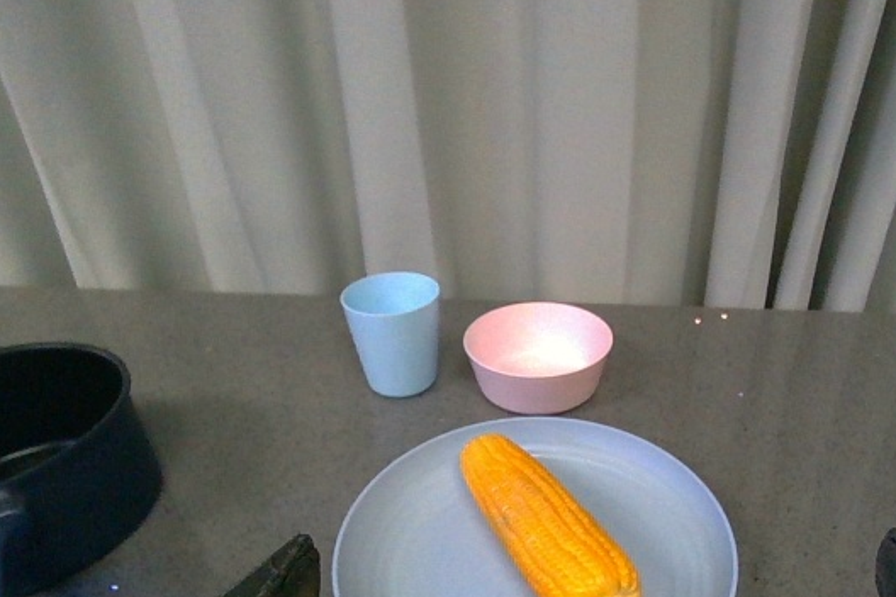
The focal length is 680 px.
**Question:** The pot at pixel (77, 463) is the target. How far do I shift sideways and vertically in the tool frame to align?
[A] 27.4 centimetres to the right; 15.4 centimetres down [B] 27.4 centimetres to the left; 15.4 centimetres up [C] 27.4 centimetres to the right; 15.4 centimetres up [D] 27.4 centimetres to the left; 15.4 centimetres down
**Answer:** D

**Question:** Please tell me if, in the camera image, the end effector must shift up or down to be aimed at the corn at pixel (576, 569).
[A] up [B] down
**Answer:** B

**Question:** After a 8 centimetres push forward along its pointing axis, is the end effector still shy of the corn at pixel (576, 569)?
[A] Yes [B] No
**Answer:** A

